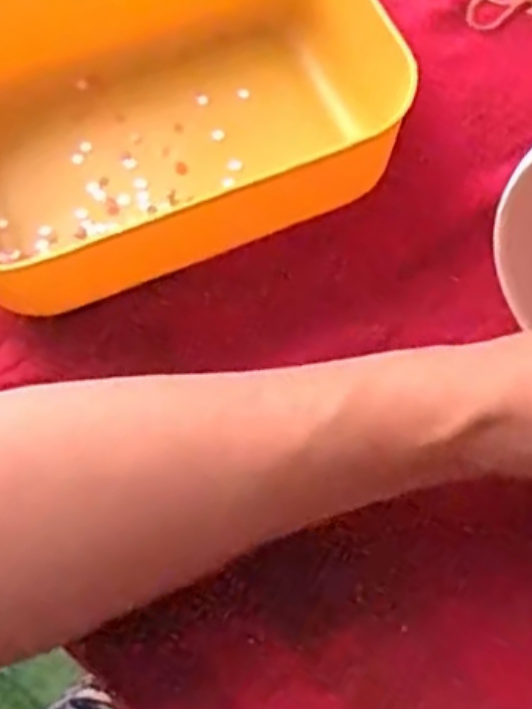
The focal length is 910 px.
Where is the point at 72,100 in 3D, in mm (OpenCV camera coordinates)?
(-87, -115, 415)

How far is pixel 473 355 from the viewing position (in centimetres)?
27.9

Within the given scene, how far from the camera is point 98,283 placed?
0.347m

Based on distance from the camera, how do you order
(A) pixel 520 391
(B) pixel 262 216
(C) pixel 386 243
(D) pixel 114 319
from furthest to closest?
(C) pixel 386 243
(D) pixel 114 319
(B) pixel 262 216
(A) pixel 520 391

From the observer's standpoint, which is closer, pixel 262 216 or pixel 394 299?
pixel 262 216

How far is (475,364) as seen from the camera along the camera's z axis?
275 millimetres

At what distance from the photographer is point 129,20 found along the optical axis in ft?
1.361

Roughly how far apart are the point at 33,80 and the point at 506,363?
0.844 feet

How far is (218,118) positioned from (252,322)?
9.6 cm

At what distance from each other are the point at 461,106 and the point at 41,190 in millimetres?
193

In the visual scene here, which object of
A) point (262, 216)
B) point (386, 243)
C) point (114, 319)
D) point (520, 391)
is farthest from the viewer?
point (386, 243)

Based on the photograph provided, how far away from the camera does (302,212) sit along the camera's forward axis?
36.6 centimetres

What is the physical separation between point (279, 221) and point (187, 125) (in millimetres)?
77

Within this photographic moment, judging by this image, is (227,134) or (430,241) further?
(430,241)

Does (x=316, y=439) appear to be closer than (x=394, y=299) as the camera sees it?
Yes

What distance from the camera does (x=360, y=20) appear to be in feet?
1.183

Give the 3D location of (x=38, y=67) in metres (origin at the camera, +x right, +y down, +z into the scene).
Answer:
(-0.101, -0.128, 0.411)

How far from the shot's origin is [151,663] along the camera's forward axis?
0.317 m

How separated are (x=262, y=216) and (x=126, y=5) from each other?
0.432 ft

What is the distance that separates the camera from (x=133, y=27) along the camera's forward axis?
0.417 metres

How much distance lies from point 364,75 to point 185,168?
8.7 cm

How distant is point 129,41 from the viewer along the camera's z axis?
42.1 centimetres

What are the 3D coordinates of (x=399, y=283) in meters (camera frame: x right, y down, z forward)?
(0.067, -0.036, 0.453)
